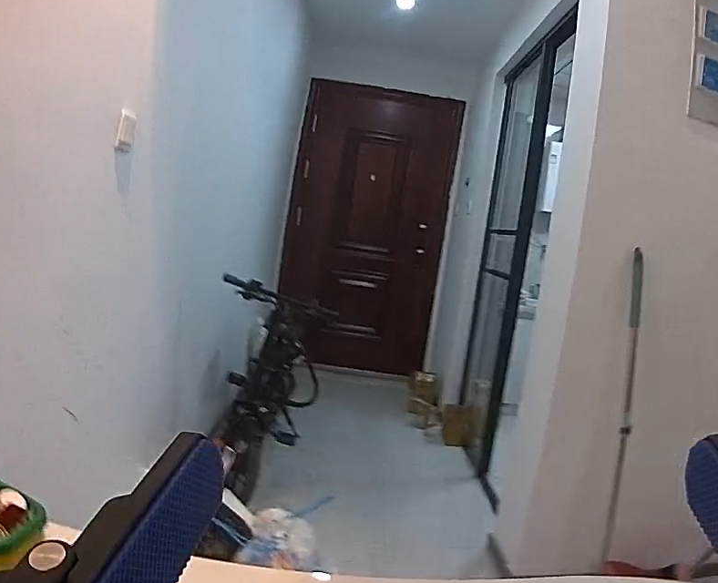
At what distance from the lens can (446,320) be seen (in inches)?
149.81

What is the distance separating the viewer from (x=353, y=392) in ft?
12.513

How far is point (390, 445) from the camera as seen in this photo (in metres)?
2.928

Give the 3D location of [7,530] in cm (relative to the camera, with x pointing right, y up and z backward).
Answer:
(-32.8, -21.3, -40.2)

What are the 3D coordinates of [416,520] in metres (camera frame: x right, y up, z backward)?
(0.210, -0.933, -2.141)

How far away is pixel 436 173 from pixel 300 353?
204.1cm

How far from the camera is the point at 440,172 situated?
4120 mm

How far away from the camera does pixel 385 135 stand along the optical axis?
4104 mm

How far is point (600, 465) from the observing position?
1.572m

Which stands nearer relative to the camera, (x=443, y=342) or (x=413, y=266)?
(x=443, y=342)

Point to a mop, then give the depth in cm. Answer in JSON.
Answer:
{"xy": [629, 389], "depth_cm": 153.9}

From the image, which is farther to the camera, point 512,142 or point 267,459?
point 512,142

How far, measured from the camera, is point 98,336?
4.345ft

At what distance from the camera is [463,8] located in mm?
2868

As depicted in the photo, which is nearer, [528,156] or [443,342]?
[528,156]

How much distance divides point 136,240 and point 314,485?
1363mm

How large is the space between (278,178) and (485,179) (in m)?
1.334

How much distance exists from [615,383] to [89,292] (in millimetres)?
1481
